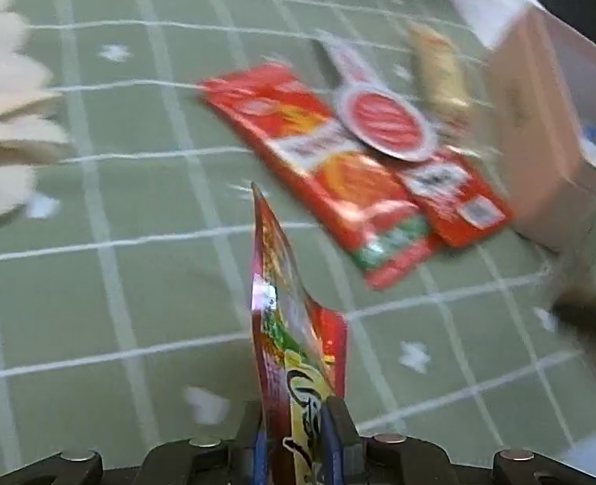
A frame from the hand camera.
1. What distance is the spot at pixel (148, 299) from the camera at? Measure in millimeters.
Approximately 225 millimeters.
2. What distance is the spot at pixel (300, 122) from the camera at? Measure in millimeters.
Approximately 309 millimeters.
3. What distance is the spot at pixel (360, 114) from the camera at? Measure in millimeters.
Approximately 327 millimeters.
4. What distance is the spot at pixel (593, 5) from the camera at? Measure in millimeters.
Approximately 2047 millimeters.
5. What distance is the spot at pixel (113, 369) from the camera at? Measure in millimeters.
Approximately 204 millimeters.
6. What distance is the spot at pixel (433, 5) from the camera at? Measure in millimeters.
Approximately 490 millimeters.
